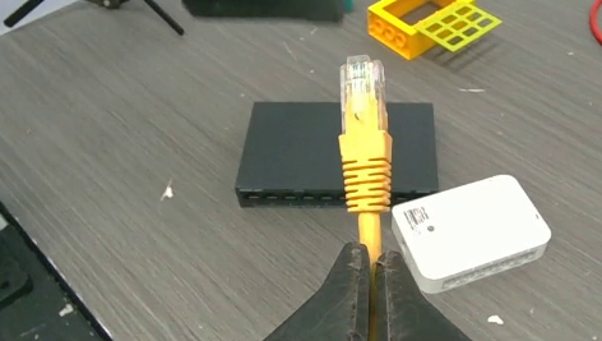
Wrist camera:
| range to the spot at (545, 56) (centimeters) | 54.0 |
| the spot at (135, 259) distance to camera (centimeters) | 43.3 |
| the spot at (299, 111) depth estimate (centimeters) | 48.6 |
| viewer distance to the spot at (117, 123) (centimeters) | 53.7 |
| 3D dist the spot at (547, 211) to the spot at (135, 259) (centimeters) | 32.1 |
